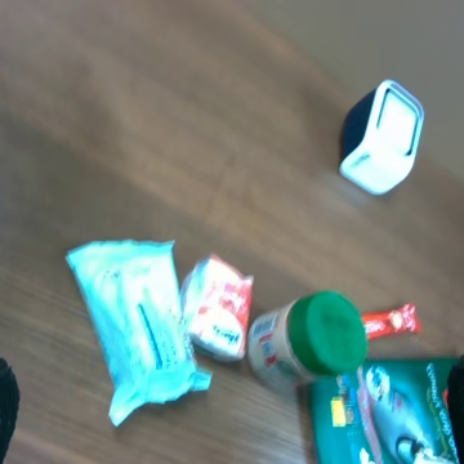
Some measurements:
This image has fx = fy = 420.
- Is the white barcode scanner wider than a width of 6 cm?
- Yes
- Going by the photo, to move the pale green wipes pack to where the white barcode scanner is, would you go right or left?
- Right
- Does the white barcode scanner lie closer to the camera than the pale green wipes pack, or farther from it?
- Farther
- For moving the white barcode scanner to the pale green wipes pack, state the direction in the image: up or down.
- Down
